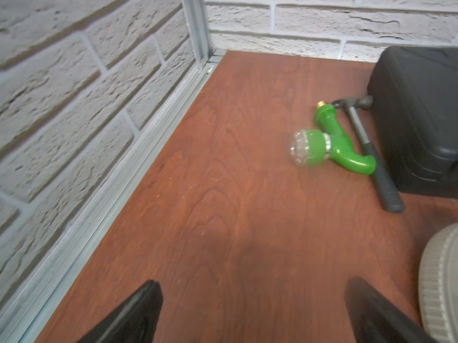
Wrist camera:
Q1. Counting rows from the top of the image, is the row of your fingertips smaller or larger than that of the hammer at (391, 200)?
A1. larger

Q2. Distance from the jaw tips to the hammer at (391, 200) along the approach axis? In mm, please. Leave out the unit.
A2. 102

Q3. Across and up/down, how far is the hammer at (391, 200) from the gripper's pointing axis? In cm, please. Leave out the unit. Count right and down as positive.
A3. 13.6, 2.3

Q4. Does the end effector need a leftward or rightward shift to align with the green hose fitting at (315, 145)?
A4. right

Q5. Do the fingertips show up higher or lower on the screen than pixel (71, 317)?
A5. higher

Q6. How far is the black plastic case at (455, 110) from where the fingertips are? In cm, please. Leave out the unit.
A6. 23.0

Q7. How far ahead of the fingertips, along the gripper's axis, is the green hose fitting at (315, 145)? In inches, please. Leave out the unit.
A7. 5.7

